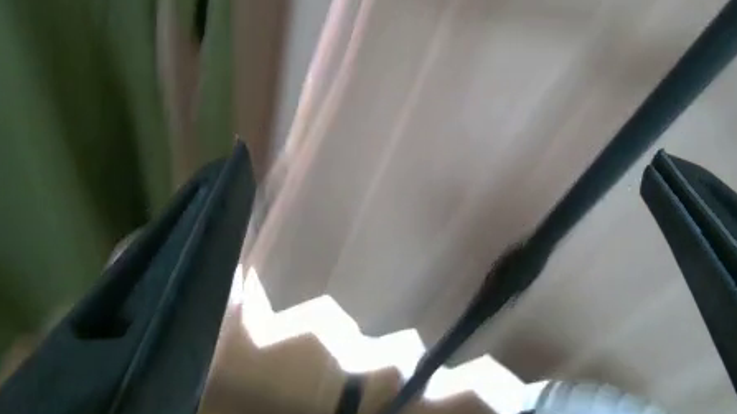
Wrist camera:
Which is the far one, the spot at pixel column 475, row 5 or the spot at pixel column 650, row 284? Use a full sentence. Comparing the spot at pixel column 650, row 284 and the spot at pixel column 475, row 5, the more distant object is the spot at pixel column 650, row 284.
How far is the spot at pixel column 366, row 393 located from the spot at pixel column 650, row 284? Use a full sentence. The distance separating the spot at pixel column 366, row 393 and the spot at pixel column 650, row 284 is roughly 56.4 cm.
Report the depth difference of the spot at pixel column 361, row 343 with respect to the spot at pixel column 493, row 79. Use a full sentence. The extra depth of the spot at pixel column 361, row 343 over the spot at pixel column 493, row 79 is 55.5 cm.
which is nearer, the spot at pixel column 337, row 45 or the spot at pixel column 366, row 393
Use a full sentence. The spot at pixel column 337, row 45 and the spot at pixel column 366, row 393 differ in depth, and the closer of them is the spot at pixel column 337, row 45.
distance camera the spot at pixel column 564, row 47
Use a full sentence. The spot at pixel column 564, row 47 has a depth from the camera of 49.6 cm.
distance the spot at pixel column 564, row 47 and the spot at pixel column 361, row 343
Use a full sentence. From the spot at pixel column 564, row 47 to the spot at pixel column 361, row 343 it is 76.4 cm.
